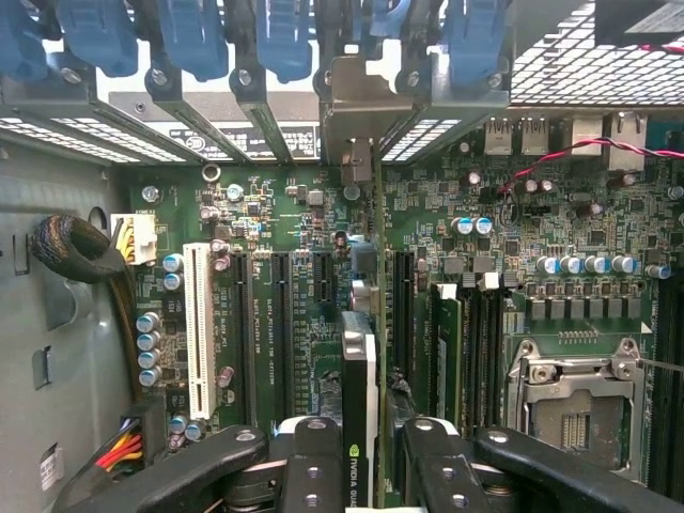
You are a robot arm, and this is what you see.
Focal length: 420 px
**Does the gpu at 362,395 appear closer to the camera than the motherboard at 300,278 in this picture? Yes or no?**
yes

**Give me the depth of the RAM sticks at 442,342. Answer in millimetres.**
roughly 205 mm

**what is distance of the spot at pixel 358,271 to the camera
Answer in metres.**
roughly 0.166 m

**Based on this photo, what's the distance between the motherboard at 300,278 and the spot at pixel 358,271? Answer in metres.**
roughly 0.056 m

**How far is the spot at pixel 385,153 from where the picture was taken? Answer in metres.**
roughly 0.176 m

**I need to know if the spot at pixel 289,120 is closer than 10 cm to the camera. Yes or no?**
no

